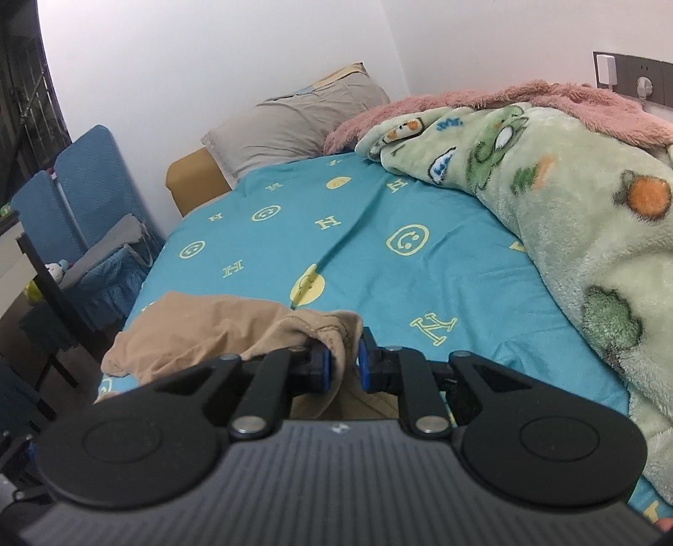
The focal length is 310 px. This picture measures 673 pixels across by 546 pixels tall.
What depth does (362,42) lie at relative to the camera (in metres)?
1.032

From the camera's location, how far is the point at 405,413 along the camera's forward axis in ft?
0.210

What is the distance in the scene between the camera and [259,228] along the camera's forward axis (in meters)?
0.653

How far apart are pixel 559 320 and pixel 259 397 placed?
0.991 ft

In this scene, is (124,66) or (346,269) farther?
(124,66)

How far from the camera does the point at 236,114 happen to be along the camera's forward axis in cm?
105.6

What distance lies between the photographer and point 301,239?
1.815ft

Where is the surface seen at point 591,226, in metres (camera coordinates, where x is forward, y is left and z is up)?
(0.208, -0.215, 0.034)

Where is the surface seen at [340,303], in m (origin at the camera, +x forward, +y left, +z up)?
(0.384, 0.004, -0.046)

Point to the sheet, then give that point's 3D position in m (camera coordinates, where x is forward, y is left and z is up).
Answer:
[378,251], at (0.475, -0.054, 0.021)

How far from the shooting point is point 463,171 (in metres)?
0.487

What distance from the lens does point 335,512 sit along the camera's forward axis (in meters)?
0.037

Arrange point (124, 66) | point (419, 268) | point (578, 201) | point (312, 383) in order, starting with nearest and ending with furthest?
point (312, 383)
point (578, 201)
point (419, 268)
point (124, 66)

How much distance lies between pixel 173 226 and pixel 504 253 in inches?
49.62

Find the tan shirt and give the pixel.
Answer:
[219, 328]

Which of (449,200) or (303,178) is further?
(303,178)

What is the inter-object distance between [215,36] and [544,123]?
1170 mm

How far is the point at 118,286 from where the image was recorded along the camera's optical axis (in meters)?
0.878

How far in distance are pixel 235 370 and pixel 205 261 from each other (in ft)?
1.882
